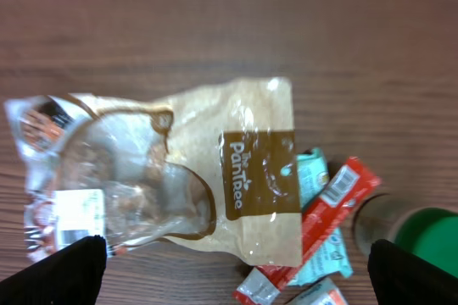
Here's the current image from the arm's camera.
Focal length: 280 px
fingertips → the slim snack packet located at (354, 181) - 0.160 metres
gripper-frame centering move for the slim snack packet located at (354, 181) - right: 0.094 metres and down: 0.044 metres
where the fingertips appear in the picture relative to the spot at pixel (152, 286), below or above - above
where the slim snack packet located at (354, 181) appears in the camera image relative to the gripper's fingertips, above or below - above
